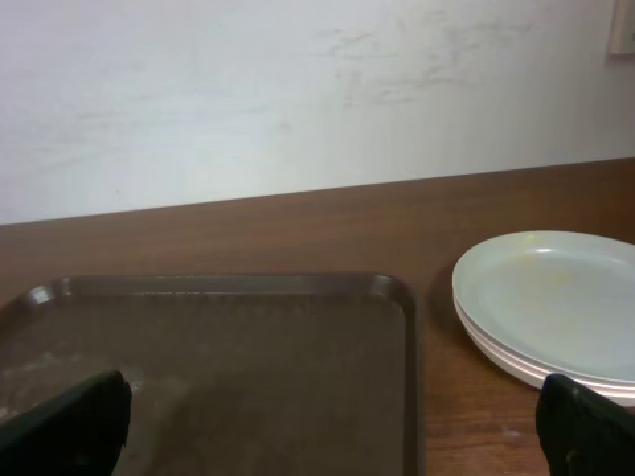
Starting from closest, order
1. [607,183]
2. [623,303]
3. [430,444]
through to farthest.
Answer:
[430,444]
[623,303]
[607,183]

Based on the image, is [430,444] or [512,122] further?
[512,122]

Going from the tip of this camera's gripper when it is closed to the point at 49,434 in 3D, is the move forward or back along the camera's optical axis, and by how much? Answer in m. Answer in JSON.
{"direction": "back", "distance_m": 0.024}

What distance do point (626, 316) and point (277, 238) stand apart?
354mm

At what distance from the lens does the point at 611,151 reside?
22.85 inches

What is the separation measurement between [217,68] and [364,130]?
20.7 centimetres

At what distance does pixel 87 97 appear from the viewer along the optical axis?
578 millimetres

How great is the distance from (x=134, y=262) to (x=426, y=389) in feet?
1.231

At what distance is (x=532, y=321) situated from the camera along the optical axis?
334 millimetres

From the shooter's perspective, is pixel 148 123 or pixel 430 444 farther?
pixel 148 123

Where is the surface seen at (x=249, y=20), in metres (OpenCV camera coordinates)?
(-0.082, -0.265, 0.521)

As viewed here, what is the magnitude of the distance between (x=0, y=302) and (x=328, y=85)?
460mm

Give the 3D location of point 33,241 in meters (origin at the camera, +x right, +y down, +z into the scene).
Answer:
(-0.400, 0.005, 0.614)

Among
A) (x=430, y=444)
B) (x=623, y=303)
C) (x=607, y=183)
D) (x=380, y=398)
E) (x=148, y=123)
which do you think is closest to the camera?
(x=430, y=444)

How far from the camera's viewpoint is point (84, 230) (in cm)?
62.2

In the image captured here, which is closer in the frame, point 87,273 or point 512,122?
point 87,273

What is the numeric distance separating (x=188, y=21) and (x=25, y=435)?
0.557m

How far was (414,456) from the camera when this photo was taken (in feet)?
0.837

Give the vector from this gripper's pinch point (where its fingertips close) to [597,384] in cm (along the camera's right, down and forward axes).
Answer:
(16.4, 5.3, 15.4)

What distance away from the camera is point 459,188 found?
22.52 inches

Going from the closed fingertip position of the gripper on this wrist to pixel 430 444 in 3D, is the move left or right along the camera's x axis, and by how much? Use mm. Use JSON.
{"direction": "right", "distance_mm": 67}

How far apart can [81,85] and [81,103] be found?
0.025 meters

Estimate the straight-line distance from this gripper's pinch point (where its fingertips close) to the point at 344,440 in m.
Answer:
0.201

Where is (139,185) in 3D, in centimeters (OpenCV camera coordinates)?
(-26.2, -7.7, 64.1)

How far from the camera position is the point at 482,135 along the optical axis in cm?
57.9

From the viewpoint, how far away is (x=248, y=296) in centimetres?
42.4

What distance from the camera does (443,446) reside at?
0.259 meters
